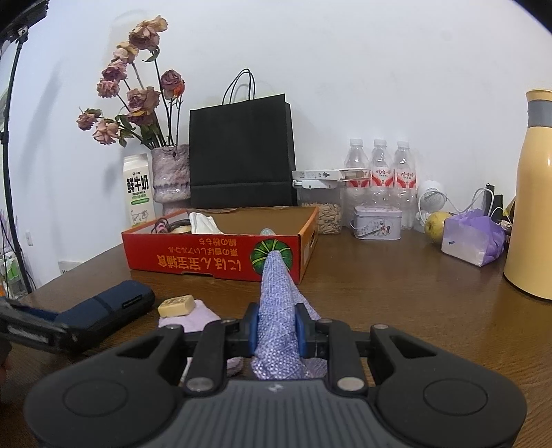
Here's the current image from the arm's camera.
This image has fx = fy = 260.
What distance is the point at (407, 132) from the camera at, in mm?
roughly 555mm
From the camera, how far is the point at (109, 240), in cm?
roughly 85.3cm
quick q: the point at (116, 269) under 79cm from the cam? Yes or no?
yes
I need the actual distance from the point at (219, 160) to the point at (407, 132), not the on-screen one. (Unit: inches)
roughly 19.2in
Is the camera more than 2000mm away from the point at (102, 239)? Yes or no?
no
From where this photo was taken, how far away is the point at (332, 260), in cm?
roughly 43.0cm
